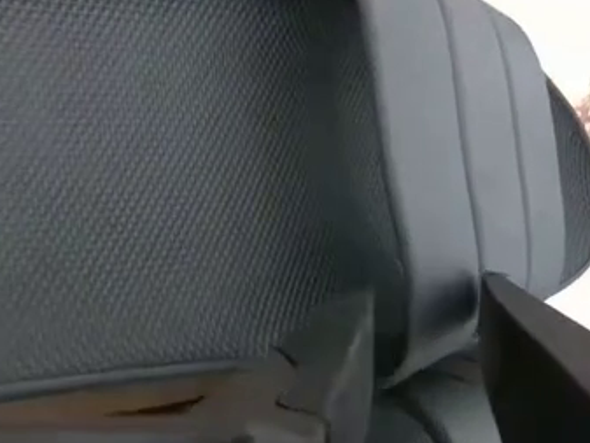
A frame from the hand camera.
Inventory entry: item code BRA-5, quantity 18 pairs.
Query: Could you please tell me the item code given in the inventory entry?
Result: BRA-5
Query: farther from camera: point (226, 67) or point (575, 62)? Answer in a sentence.
Result: Checking point (226, 67) against point (575, 62), the farther from the camera turns out to be point (575, 62).
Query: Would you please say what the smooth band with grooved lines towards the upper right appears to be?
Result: It appears to be a smooth grey strap running across the textured surface.
Query: Which is closest to the camera between point (27, 289) and point (277, 184)? Answer in a sentence.
Result: Of point (27, 289) and point (277, 184), nearest the camera position is point (27, 289).
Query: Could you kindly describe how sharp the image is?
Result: Rather soft, with some blur
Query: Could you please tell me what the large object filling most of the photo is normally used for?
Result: Wearing on the foot
Query: How far does the camera sit from the black slide at pixel (121, 163)? Answer in a sentence.
Result: Looking through the camera, the black slide at pixel (121, 163) is about 10.9 cm away.
